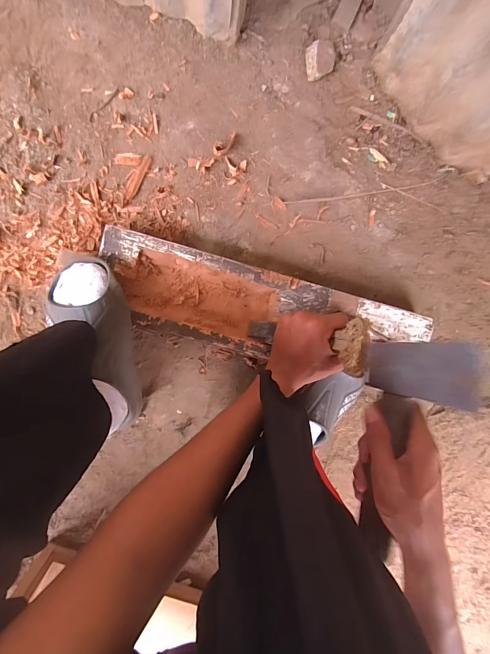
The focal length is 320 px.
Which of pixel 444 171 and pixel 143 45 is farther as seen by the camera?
pixel 444 171

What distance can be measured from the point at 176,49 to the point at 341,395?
23.18 inches

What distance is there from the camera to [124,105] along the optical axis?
1.643ft

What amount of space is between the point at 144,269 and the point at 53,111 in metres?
0.278

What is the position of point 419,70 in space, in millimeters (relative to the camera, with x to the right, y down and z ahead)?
(264, -387, 487)

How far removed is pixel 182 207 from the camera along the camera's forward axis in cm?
53.0

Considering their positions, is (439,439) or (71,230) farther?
(439,439)

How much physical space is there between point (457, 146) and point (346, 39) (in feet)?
0.838

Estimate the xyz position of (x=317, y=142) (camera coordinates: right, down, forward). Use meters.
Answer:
(0.121, -0.310, 0.541)

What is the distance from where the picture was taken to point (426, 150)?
1.893ft

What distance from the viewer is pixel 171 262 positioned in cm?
50.2

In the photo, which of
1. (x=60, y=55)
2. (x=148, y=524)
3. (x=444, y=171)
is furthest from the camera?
(x=444, y=171)

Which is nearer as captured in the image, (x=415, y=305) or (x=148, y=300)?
(x=148, y=300)

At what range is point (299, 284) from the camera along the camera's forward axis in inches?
19.88

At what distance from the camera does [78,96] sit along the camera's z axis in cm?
49.4

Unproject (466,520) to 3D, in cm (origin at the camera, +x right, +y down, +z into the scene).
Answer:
(43.0, 37.6, 62.7)

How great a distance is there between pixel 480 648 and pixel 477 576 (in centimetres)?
13.3

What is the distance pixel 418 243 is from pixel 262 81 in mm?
381

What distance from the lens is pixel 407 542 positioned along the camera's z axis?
0.292 m

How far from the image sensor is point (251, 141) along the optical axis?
0.529 metres

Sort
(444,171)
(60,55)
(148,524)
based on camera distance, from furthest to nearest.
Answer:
1. (444,171)
2. (60,55)
3. (148,524)

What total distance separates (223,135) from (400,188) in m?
0.321

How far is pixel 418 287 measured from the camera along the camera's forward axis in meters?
0.579
